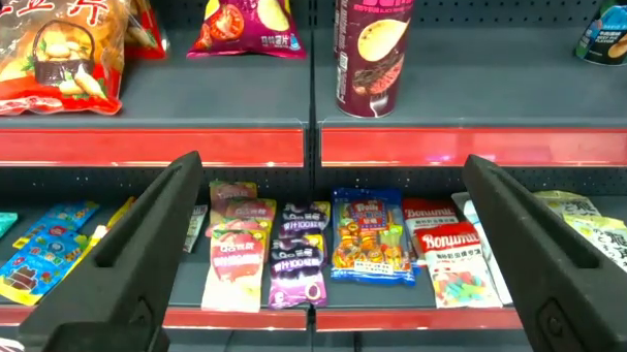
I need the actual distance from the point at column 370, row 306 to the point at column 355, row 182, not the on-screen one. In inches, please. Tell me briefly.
Close to 11.4 inches.
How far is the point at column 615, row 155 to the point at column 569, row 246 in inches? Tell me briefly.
Approximately 14.6 inches.
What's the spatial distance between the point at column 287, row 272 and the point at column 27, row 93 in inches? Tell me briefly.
Estimated: 19.0 inches.
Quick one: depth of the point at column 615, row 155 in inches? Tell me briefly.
That's 13.8 inches.
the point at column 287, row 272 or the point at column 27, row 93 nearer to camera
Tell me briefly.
The point at column 27, row 93 is the nearer one.
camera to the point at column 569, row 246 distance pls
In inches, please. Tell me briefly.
Maybe 3.2 inches.
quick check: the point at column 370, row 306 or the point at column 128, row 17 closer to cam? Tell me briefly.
The nearer one is the point at column 128, row 17.
